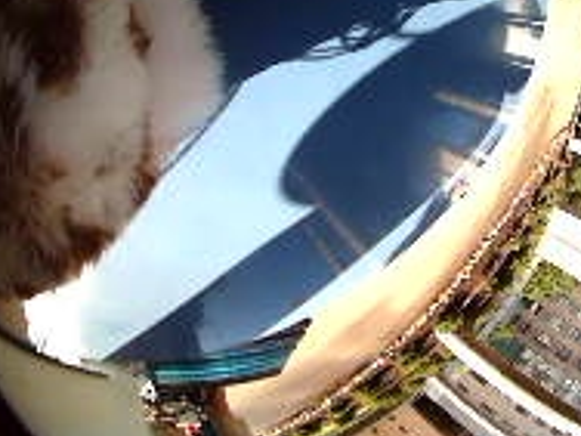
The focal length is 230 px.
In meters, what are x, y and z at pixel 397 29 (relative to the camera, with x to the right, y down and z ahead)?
(0.058, -0.108, 0.095)

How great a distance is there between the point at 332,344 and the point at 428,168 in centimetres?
268.5

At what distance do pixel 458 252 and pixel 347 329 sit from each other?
186.1 cm

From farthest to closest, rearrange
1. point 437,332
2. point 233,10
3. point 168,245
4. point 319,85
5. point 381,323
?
point 437,332 > point 381,323 > point 168,245 > point 319,85 > point 233,10

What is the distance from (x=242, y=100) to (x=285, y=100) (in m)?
0.021

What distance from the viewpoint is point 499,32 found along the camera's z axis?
117mm

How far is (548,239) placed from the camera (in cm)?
379.6

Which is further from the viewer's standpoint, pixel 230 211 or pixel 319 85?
pixel 230 211

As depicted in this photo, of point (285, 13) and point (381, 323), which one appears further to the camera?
point (381, 323)

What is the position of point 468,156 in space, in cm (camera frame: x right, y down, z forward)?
(20.2, -6.1, 21.0)

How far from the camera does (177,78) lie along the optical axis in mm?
83

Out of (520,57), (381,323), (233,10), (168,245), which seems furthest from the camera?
(381,323)

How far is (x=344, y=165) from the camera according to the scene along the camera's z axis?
0.473 feet

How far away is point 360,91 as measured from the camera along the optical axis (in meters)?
0.114

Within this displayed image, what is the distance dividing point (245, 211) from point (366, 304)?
2298 mm

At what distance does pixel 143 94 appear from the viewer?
0.266ft

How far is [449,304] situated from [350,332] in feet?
9.663

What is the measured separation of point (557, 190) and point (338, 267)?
752.8 centimetres

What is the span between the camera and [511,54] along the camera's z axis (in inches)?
5.62

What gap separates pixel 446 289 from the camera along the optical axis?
3.598m

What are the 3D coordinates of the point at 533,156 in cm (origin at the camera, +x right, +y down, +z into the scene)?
(414.5, -76.4, 253.4)

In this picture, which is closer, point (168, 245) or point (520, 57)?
point (168, 245)

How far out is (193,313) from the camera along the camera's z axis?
0.174m
